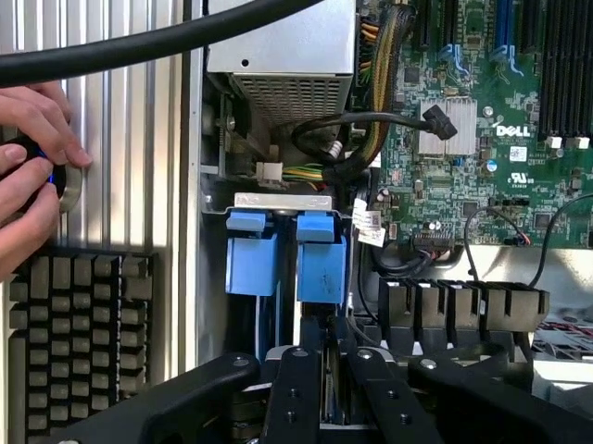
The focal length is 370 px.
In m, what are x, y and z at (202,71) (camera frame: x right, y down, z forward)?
(-0.041, -0.067, 0.157)

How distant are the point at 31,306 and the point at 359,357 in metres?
0.32

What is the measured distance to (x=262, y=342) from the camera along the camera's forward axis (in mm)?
199

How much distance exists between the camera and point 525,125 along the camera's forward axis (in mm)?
292

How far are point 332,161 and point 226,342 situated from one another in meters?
0.16

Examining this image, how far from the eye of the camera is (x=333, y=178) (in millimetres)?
235

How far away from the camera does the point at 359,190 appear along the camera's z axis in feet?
0.82

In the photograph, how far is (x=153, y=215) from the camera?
33.4 cm

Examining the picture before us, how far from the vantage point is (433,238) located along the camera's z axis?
0.982 feet

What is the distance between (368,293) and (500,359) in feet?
0.36

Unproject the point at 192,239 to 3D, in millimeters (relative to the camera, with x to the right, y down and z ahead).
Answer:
(-45, 6, 158)

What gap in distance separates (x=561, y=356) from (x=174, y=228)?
0.31 meters

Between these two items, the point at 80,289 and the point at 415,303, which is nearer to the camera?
the point at 415,303

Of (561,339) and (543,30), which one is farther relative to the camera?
(543,30)

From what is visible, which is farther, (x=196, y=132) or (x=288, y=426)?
(x=196, y=132)

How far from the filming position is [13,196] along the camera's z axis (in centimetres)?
26.5

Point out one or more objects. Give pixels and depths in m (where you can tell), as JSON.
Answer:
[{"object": "disk", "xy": [321, 268], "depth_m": 0.166}, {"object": "green motherboard", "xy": [481, 138], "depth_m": 0.294}, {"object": "black keyboard", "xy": [73, 341], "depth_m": 0.307}, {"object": "grey power supply", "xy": [287, 55], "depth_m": 0.153}, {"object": "thick black cable", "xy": [139, 47]}]

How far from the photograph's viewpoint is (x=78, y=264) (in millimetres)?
303
